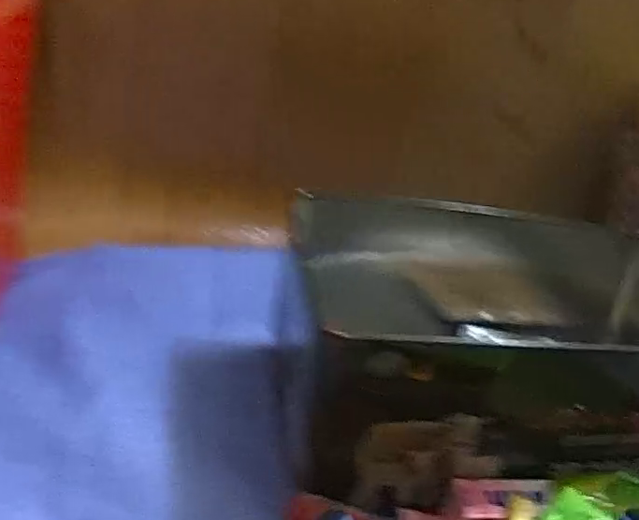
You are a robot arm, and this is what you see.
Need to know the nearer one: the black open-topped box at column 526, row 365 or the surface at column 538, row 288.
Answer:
The black open-topped box at column 526, row 365, it seems.
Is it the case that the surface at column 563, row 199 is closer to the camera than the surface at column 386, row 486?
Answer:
No
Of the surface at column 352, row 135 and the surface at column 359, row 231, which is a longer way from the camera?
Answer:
The surface at column 352, row 135 is farther.
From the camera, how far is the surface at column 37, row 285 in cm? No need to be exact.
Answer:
Around 37 centimetres.
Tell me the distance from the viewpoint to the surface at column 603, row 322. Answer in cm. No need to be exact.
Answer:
Roughly 38 centimetres from the viewpoint.
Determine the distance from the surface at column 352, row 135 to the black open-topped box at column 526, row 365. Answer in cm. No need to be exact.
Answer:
Estimated: 25 centimetres.
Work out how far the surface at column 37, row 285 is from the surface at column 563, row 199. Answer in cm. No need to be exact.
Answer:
Looks like 36 centimetres.
